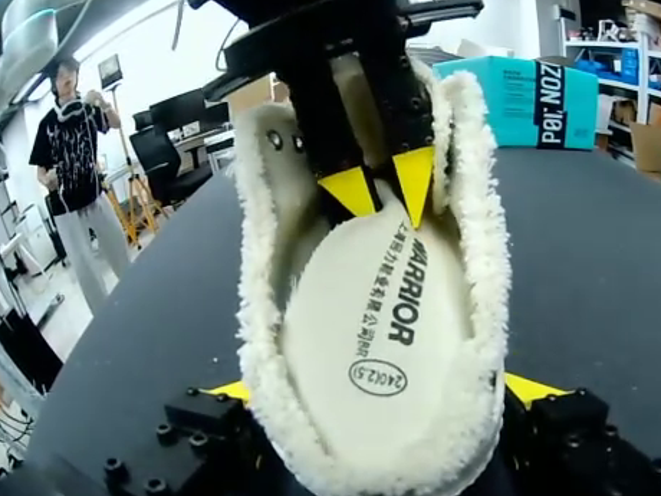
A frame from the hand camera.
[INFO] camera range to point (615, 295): 11.1 centimetres
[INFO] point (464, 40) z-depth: 237.4 centimetres
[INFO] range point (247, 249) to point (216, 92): 8.1 centimetres
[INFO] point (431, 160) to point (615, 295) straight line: 13.3 centimetres
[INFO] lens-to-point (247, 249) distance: 9.8 centimetres
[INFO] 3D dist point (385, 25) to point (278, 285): 11.1 centimetres
